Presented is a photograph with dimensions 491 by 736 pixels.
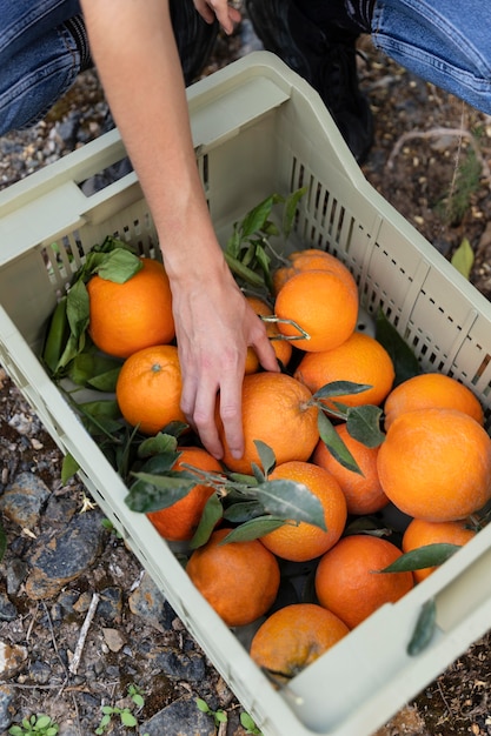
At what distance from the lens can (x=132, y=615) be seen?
43.1 inches

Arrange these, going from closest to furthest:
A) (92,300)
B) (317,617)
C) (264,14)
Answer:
(317,617) → (92,300) → (264,14)

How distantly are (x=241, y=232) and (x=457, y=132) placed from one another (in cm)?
67

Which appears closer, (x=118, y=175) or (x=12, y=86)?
(x=12, y=86)

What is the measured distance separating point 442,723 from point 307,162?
30.4 inches

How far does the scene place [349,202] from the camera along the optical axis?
1.03 meters

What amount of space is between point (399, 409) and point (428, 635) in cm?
32

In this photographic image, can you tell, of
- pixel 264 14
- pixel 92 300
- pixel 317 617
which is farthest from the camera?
pixel 264 14

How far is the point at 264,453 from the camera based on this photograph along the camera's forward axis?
81cm

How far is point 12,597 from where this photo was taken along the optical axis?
110cm

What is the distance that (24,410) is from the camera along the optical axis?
4.06 ft

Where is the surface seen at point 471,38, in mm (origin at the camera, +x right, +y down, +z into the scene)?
(273, -398, 946)

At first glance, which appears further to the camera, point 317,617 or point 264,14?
point 264,14

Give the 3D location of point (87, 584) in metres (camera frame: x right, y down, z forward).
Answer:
(-0.22, 0.31, 1.11)

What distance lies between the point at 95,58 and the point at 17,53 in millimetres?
291

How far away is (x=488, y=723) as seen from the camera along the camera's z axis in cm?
104

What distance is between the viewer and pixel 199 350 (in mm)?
843

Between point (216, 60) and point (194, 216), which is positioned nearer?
point (194, 216)

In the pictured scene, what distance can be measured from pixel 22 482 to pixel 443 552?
0.66m

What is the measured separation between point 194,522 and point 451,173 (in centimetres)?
93

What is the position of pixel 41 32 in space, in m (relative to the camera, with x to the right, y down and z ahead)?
(-0.26, -0.44, 1.02)

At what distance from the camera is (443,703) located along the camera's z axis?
1043mm

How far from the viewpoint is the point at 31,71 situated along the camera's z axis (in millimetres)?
1030
